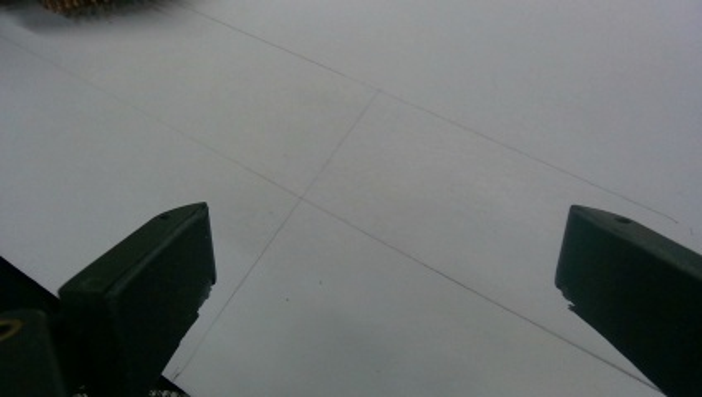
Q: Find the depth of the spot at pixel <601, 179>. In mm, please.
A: roughly 212 mm
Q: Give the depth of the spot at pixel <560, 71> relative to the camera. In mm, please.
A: roughly 249 mm
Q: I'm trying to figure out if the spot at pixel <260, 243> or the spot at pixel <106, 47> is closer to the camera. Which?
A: the spot at pixel <260, 243>
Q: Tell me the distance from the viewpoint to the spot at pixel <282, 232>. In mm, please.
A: roughly 197 mm
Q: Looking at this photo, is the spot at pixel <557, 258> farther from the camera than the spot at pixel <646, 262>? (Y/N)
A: Y
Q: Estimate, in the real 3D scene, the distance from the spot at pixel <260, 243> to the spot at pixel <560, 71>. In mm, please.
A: roughly 231 mm
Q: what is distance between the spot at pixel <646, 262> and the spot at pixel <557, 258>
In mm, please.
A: roughly 131 mm
